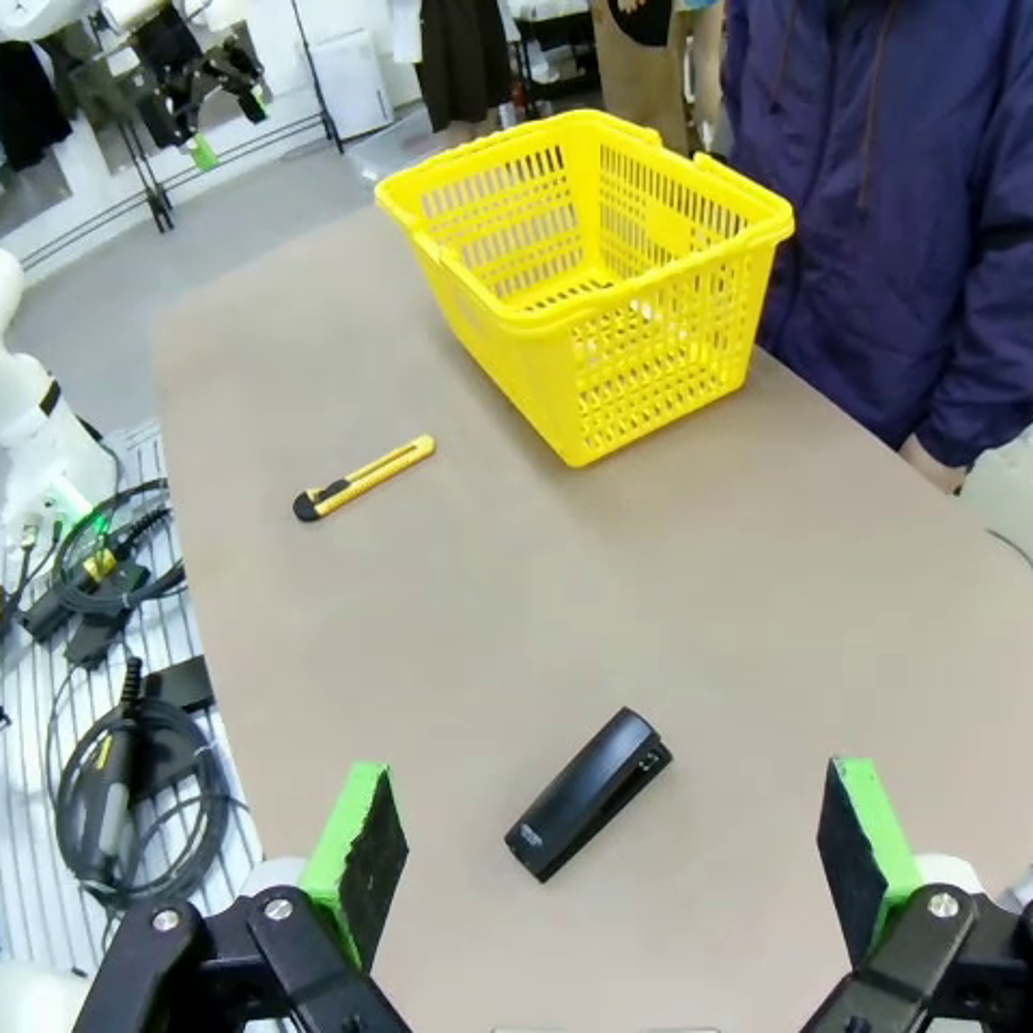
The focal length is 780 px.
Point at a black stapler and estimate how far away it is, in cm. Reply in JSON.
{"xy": [627, 754], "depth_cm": 45.4}
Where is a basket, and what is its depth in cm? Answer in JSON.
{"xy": [597, 263], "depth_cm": 86.0}
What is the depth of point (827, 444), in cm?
66.2
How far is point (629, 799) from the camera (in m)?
0.474
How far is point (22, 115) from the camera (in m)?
2.576
